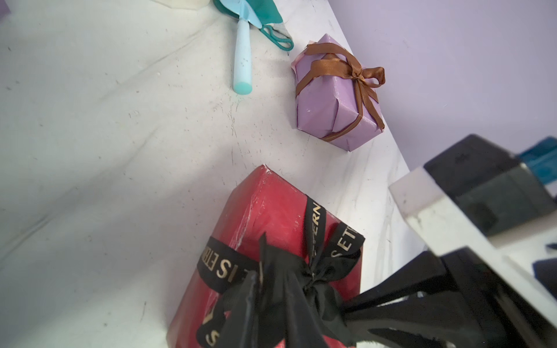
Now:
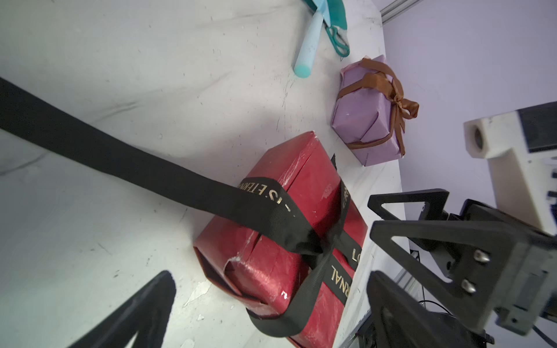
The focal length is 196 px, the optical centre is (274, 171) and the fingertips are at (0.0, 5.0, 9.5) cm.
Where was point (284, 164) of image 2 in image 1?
[237, 218]
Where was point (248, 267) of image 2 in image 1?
out of view
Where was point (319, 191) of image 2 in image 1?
[286, 226]
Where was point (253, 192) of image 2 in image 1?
[207, 266]
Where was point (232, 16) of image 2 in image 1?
[142, 68]
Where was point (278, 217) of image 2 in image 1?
[232, 299]
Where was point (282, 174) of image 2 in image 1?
[234, 233]
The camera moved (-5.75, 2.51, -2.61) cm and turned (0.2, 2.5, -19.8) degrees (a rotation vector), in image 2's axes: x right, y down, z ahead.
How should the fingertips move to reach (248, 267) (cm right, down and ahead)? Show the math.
In image 1: out of view, so can't triangulate
Depth by eye ≈ 12.6 cm
Right of the camera ≈ -1.7 cm
Down from the camera ≈ 5.8 cm
From the fingertips = (right, down, depth) − fingertips = (-1.7, 5.8, 12.6) − (0.0, 5.0, 9.5) = (-1.7, 0.8, 3.1) cm
Between the fingers? no
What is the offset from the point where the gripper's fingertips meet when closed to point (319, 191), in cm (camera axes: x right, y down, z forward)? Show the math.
In image 1: (286, 226)
Lens distortion: small
Without the rotation = (286, 226) rotated by (-0.2, -2.5, 19.8) degrees = (258, 226)
Disparity in x = 258 − 319 = -61 px
Pixels from centre = 258 − 274 = -16 px
Depth = (focal length × move right − pixels from centre × move ahead) / disparity = (196 × (-5.75) − (-16) × (-2.61)) / (-61) = (-1127 − 41.76) / (-61) = -1168.76 / (-61) = 19.2 cm
Right of the camera ≈ 4.5 cm
Down from the camera ≈ 1.8 cm
From the fingertips = (right, down, depth) − fingertips = (4.5, 1.8, 19.2) − (0.0, 5.0, 9.5) = (4.5, -3.2, 9.7) cm
Between the fingers? no
